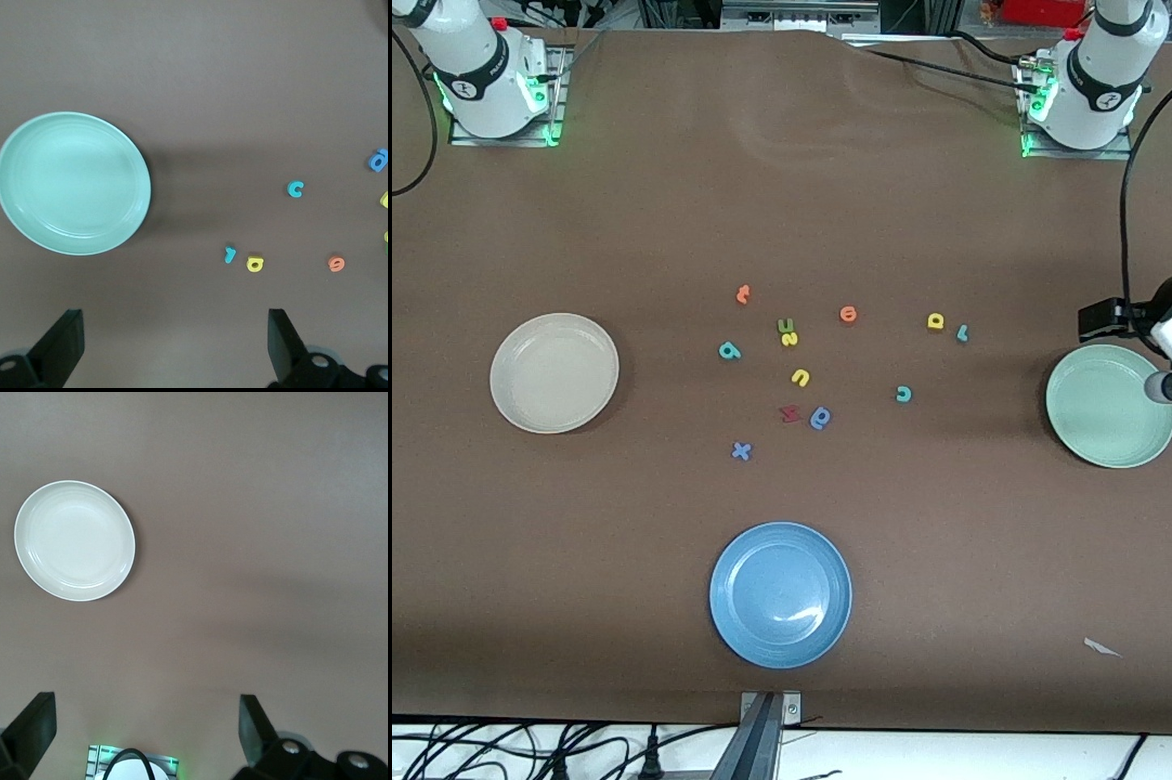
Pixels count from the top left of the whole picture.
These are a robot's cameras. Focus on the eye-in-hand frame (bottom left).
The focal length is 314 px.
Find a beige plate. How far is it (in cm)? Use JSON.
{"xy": [73, 540], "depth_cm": 52.7}
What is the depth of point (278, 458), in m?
0.482
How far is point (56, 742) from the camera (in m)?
0.673
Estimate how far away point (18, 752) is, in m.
0.114
